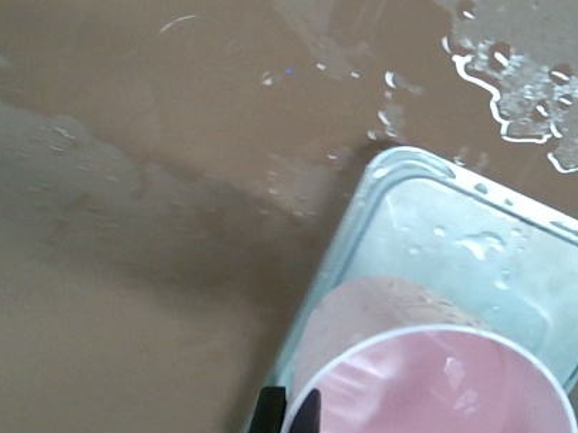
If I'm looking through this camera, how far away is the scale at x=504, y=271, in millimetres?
Estimated at 254 millimetres.
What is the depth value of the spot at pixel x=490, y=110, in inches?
Approximately 10.7 inches.
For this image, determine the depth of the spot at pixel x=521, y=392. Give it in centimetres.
About 15.7 centimetres.
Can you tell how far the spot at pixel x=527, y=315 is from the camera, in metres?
Around 0.259 metres.
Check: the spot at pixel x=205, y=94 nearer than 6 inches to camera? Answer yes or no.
no
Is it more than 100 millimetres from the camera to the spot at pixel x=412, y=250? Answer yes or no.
yes
